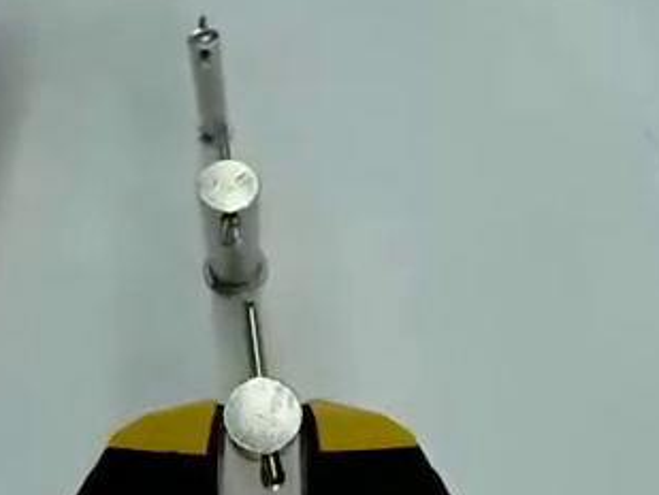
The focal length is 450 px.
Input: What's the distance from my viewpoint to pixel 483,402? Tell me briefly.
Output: The camera is 7.0 inches from pixel 483,402.
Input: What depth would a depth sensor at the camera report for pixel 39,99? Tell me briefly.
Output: 8.7 inches or so.
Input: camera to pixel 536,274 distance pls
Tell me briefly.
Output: 8.2 inches.
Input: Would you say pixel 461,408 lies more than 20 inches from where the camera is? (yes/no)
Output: No.
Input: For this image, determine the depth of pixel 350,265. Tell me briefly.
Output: Roughly 7.8 inches.
